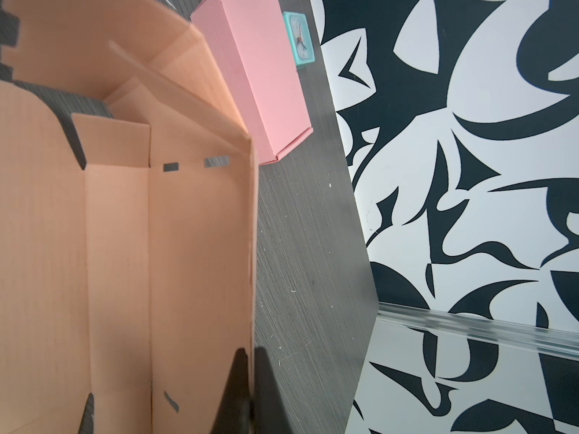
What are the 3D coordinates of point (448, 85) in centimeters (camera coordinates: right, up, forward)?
(26.7, 21.2, 47.6)

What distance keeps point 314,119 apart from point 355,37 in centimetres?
17.7

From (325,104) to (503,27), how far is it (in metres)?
0.260

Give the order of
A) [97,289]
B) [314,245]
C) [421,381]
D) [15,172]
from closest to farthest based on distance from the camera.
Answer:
[15,172], [97,289], [314,245], [421,381]

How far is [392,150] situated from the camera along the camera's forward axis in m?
0.559

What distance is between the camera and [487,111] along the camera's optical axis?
0.476m

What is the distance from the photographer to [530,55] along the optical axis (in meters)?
0.427

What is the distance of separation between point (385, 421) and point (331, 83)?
0.672 m

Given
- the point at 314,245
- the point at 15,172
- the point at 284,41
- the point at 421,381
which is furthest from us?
the point at 421,381

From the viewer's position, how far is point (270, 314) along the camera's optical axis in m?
0.314

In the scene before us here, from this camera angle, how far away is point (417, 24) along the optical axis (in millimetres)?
452

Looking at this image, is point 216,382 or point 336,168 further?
point 336,168

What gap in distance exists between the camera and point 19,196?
10.7cm

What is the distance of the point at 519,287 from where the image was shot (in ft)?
1.952

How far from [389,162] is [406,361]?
44.8 cm

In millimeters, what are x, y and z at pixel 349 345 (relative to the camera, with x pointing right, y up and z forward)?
(116, -246, 523)

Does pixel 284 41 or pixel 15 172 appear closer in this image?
pixel 15 172

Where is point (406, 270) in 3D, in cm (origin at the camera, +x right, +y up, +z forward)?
(29.2, -12.9, 68.5)

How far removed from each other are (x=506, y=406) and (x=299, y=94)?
65.8 centimetres

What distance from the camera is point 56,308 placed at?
0.122 metres

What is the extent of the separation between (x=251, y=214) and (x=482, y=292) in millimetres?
717

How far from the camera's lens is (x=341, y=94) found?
541mm

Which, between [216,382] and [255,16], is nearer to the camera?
[216,382]
